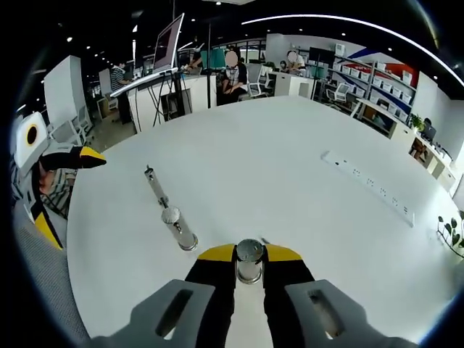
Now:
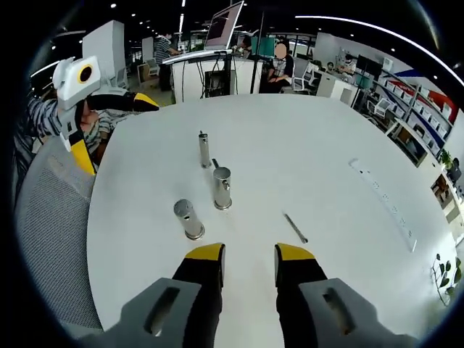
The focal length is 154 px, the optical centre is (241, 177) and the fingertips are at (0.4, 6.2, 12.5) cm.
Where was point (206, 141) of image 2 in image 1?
[153, 177]
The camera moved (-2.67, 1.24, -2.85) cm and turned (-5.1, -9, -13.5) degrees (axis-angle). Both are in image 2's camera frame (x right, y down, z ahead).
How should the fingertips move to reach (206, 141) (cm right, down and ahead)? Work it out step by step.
Match in image 1: (153, 177)
Lens distortion: too large to triangulate
Depth ~ 22.0 cm
Right of the camera ~ -5.2 cm
Down from the camera ~ -5.3 cm
From the fingertips = (right, down, depth) - fingertips = (-5.2, -5.3, 22.0) - (0.4, 6.2, 12.5) = (-5.6, -11.5, 9.5) cm
Between the fingers? no
